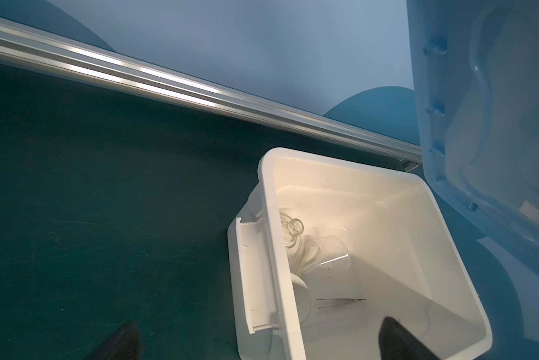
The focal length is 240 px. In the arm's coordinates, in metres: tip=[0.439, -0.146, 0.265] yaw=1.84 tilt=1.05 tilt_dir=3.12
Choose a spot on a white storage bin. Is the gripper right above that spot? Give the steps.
White storage bin: at (368, 205)
Spot straight below the gripper: (162, 326)
Offset right in the image ≈ 0.322 m
Offset up in the image ≈ 0.181 m
Image right, in the arm's axes = (cos(yaw), sin(yaw)) = (cos(1.84), sin(1.84)) = (-0.266, 0.964)
Image up, in the arm's axes = (-sin(yaw), cos(yaw)) = (-0.964, -0.266)
Move = offset right * image right + offset up * image up = 0.322 * (-0.266, 0.964) + 0.181 * (-0.964, -0.266) = (-0.260, 0.262) m
New position = tip + move = (0.439, -0.146) + (-0.260, 0.262) = (0.179, 0.116) m
Distance to move = sqrt((-0.260)^2 + 0.262^2) = 0.369 m
Lined up (within 0.02 m)? 0.369 >= 0.02, so no
